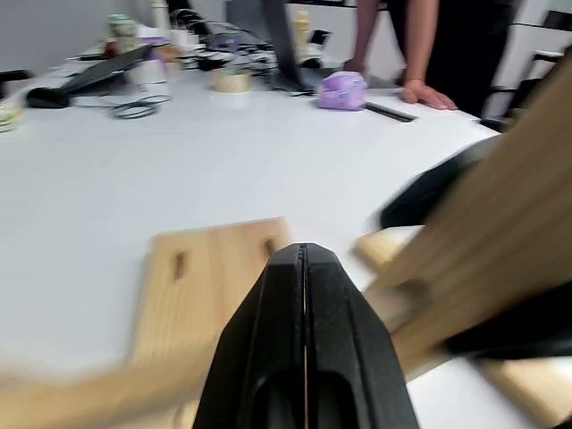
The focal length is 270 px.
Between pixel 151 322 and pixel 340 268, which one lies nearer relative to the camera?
pixel 340 268

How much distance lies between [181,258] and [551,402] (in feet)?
1.00

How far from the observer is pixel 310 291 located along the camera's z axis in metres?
0.07

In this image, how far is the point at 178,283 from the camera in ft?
0.76

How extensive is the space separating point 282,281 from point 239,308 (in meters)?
0.01

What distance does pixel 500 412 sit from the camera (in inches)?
7.53

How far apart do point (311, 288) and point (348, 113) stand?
2.452 ft

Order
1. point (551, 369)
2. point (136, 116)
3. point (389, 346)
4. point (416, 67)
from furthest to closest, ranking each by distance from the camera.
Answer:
point (416, 67) > point (136, 116) > point (551, 369) > point (389, 346)

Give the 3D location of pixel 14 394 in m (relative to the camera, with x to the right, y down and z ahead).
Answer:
(-0.100, 0.057, 0.093)

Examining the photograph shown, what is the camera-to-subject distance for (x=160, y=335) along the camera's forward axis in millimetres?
196

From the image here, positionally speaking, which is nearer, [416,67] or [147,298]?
[147,298]

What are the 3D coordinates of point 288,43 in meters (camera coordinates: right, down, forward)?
(-0.024, -0.577, 0.829)

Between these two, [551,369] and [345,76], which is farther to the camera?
[345,76]

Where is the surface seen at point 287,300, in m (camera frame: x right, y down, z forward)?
(-0.002, 0.017, 0.066)

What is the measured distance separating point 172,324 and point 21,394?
0.359ft

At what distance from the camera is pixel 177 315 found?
209mm

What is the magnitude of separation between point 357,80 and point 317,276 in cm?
76.9

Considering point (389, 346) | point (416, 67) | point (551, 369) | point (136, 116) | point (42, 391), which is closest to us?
point (389, 346)

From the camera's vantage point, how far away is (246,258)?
258 millimetres

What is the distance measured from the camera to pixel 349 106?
723 mm

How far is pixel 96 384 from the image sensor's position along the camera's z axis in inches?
4.03

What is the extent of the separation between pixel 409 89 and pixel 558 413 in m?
0.88

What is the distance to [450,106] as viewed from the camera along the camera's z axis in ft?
2.65
